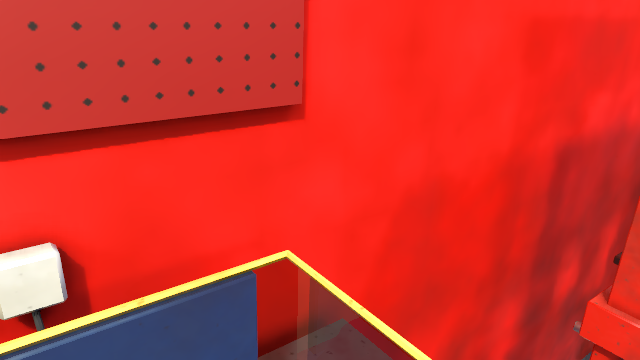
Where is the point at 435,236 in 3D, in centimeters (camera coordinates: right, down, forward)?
(26.1, 12.8, 105.6)

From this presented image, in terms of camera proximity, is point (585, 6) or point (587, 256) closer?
point (585, 6)

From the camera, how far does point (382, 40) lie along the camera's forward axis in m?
0.78

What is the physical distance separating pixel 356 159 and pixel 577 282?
51.98 inches

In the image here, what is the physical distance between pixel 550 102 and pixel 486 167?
0.27m

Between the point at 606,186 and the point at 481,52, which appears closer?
the point at 481,52

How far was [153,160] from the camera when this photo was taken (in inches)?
23.80

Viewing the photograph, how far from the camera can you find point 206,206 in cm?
67.3

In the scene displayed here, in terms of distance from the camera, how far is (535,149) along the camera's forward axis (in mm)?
1212

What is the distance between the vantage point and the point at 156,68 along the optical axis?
551 millimetres

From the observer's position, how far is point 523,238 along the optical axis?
1332 mm

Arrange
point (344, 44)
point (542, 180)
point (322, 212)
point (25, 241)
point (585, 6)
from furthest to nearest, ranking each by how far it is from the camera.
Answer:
point (542, 180) → point (585, 6) → point (322, 212) → point (344, 44) → point (25, 241)

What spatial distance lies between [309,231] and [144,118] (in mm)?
357

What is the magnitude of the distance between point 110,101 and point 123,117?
23 millimetres

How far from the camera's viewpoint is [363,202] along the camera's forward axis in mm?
874

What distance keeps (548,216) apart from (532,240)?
9.0 cm

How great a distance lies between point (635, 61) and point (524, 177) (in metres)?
0.59

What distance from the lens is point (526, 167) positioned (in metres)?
1.21

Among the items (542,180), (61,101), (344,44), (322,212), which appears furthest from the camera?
(542,180)

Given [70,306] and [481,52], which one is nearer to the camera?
[70,306]

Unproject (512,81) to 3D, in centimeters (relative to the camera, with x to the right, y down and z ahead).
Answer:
(43.3, -22.2, 105.0)

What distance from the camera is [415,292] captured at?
1078 millimetres

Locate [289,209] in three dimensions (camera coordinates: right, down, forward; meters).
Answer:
(-0.050, 0.049, 0.770)
